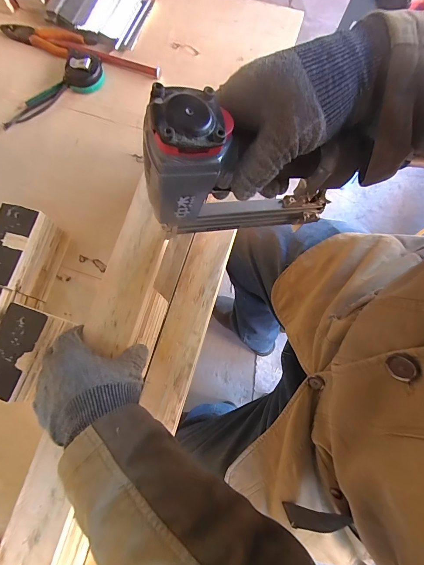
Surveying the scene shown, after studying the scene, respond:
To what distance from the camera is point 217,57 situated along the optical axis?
1.985 ft

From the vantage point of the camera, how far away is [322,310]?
1.400 feet

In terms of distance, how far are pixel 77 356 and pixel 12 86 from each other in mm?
594

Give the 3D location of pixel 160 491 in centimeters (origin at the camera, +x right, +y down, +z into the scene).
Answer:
(-3.9, 16.0, 21.6)

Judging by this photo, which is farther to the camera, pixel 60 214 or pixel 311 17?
pixel 311 17

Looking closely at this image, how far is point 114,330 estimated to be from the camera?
34.9cm

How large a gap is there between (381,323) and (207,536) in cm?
20.1

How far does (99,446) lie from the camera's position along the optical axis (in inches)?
8.93

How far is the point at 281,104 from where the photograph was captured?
9.18 inches

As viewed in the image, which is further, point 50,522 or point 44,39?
point 44,39

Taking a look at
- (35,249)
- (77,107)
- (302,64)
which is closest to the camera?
(302,64)

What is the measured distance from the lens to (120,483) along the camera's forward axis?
0.215 meters

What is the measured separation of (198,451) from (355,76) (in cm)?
51.2

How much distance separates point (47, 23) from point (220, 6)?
333 mm

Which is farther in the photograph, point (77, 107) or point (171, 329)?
point (77, 107)

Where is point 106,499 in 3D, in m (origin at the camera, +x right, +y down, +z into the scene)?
(-0.079, 0.164, 0.213)

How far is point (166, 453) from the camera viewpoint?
249 millimetres

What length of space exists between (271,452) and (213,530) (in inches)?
8.56

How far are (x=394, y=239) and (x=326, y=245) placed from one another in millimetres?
102

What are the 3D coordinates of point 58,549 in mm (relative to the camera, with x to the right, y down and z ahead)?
(-156, 274, 286)

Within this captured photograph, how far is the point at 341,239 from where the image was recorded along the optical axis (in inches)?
20.38

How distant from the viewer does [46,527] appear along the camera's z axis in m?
0.288

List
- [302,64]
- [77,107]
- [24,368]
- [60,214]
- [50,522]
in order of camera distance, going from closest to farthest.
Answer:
[302,64]
[50,522]
[24,368]
[60,214]
[77,107]
